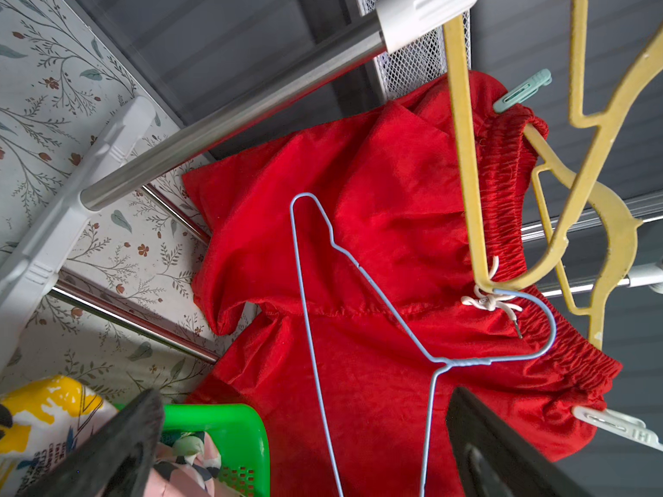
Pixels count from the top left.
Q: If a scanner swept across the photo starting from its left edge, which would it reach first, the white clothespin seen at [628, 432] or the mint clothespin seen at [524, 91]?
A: the mint clothespin
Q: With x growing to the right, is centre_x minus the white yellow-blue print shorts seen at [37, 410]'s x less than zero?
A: no
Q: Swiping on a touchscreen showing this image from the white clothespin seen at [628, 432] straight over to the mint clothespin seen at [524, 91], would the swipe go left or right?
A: left
